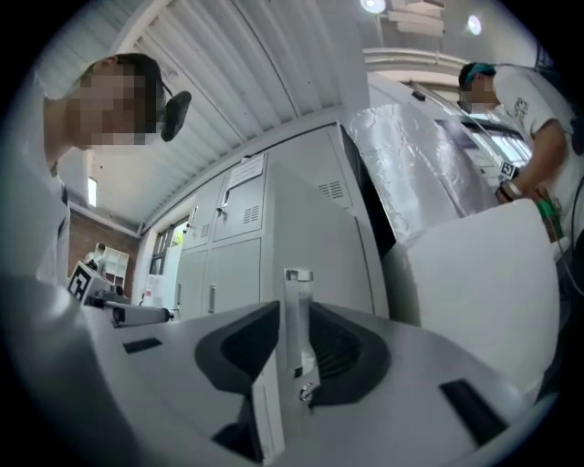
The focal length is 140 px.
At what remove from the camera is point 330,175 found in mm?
422

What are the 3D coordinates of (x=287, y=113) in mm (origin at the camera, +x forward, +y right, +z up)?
(1278, -64, 1360)

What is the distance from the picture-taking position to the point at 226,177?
698 millimetres

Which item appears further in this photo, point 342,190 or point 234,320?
point 342,190

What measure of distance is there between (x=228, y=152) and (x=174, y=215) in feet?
6.01

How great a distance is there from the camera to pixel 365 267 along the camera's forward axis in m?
0.29

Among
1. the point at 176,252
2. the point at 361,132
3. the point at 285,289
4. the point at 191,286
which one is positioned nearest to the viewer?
the point at 285,289

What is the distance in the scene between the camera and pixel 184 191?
6.196 ft

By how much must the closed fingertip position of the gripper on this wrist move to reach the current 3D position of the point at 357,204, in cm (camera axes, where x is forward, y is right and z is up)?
(24.7, 18.2, 13.0)

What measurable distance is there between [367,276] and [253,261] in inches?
12.84

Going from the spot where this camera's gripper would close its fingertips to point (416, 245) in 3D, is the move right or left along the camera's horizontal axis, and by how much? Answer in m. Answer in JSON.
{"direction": "right", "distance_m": 0.282}

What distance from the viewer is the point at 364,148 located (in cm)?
43.0

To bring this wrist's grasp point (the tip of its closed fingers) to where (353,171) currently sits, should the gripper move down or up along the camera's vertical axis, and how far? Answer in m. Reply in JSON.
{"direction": "up", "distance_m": 0.248}

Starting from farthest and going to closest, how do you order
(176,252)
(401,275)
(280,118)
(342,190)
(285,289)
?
(176,252), (280,118), (342,190), (401,275), (285,289)

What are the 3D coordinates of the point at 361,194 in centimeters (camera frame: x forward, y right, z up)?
(36.7, 19.8, 11.1)

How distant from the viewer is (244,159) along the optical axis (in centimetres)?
74.4

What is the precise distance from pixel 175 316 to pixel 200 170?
2.10 metres

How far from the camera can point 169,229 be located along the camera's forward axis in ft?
8.60

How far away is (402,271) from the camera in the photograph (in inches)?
9.99

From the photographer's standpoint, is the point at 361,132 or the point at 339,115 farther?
the point at 339,115

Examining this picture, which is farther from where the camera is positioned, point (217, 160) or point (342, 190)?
point (217, 160)

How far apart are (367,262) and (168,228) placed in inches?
156.38

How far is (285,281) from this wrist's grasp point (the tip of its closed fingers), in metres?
0.01

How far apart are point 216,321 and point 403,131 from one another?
747 mm

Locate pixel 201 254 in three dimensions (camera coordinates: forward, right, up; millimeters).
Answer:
(553, -419, -96)

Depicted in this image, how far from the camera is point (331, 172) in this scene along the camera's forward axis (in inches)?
16.70

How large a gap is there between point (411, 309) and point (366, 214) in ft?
0.82
